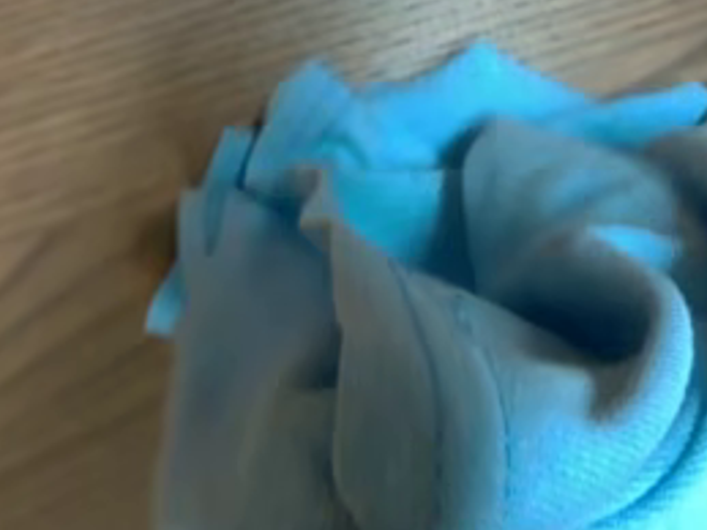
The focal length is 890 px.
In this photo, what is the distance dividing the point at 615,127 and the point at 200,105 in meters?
0.134

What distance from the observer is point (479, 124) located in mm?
283

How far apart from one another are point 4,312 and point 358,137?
0.129 m

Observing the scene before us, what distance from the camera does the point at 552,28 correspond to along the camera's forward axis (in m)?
0.284

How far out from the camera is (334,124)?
0.279m

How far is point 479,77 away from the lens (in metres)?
0.282

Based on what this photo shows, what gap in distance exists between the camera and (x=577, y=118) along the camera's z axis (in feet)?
0.930

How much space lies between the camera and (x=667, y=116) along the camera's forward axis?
0.932 ft

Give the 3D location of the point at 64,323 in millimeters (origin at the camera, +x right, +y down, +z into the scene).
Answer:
(-94, 19, 297)

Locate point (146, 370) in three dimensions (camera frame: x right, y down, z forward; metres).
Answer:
(-0.068, 0.034, 0.300)

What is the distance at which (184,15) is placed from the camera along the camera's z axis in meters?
0.282

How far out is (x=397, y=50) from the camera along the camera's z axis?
28.5cm

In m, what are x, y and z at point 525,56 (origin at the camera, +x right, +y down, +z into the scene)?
(0.057, -0.069, 0.286)

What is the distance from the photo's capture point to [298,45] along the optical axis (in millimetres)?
284
